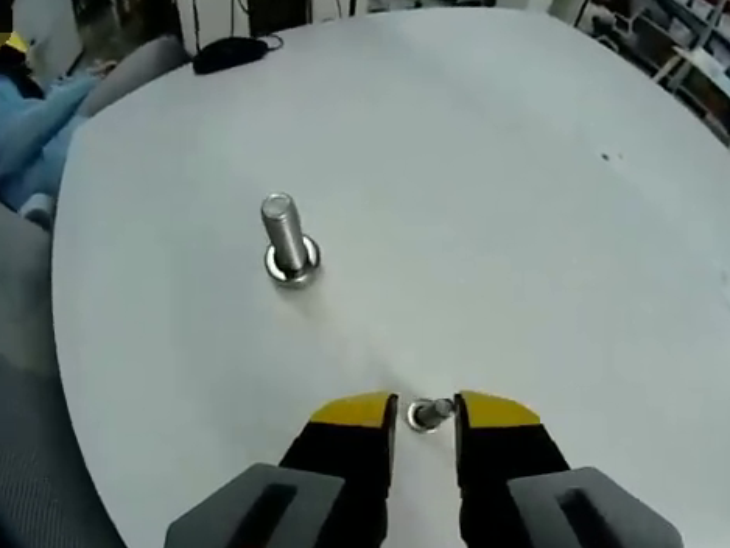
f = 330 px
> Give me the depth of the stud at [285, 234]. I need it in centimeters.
~17.1 centimeters
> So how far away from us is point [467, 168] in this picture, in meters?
~0.267 meters
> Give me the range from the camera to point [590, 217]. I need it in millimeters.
~246 millimeters
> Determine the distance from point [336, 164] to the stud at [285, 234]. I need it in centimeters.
~12.0 centimeters
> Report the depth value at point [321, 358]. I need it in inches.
~7.5 inches
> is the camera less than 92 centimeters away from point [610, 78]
yes
